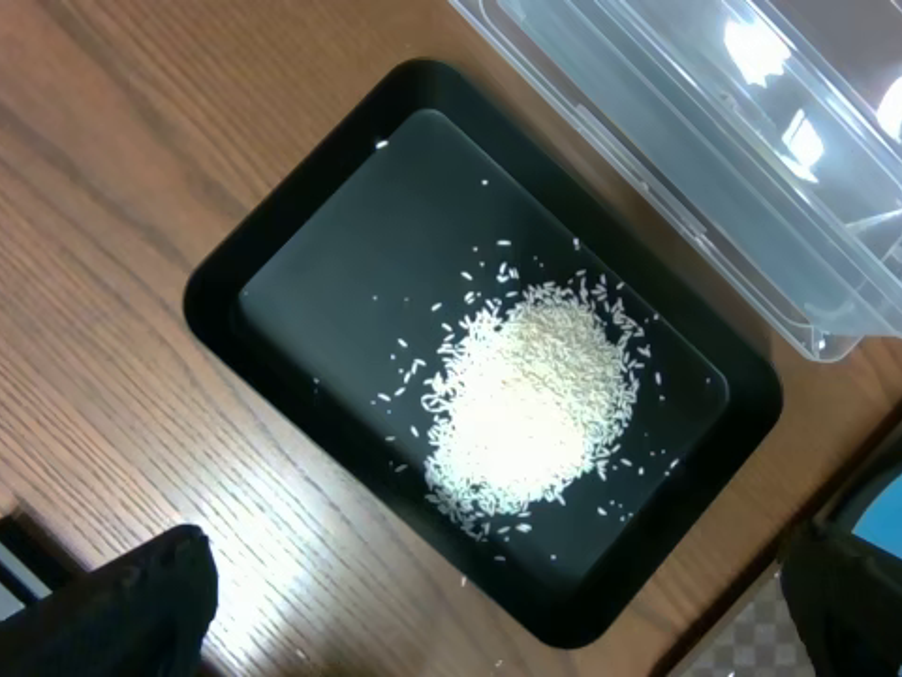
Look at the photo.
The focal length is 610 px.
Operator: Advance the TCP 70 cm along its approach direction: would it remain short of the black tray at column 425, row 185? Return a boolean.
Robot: false
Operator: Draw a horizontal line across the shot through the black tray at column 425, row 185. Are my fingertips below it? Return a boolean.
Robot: true
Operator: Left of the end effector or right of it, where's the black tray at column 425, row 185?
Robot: left
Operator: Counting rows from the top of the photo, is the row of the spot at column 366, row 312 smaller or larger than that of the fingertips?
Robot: smaller
